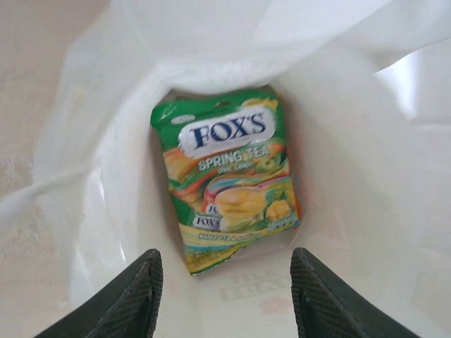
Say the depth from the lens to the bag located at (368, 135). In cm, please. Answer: 18.3 centimetres or so.
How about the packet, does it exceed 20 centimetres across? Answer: no
